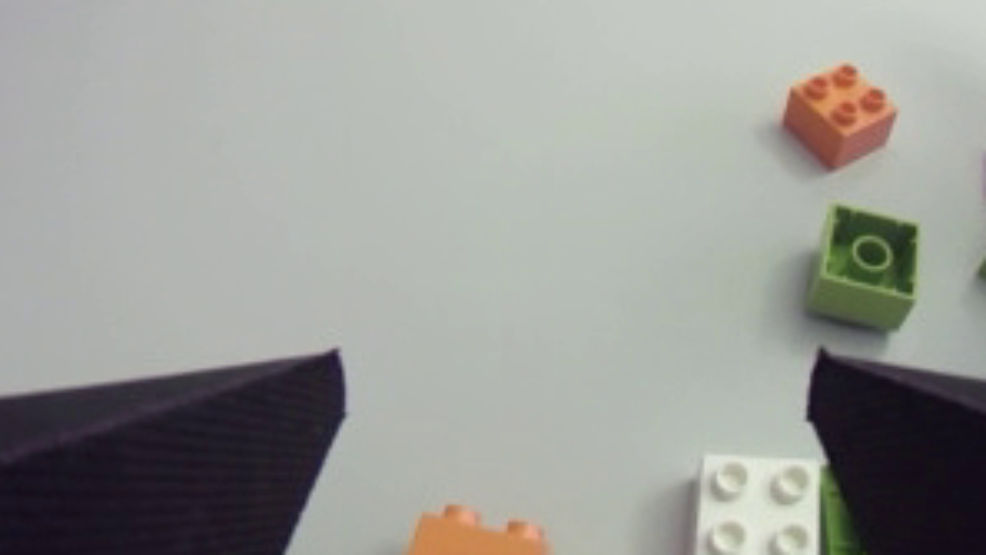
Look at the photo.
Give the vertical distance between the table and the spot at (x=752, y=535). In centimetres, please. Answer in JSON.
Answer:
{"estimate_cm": 2.0}
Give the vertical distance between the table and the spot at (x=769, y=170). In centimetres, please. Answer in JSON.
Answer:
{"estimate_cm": 0.0}
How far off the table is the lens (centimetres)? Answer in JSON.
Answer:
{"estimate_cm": 20.3}
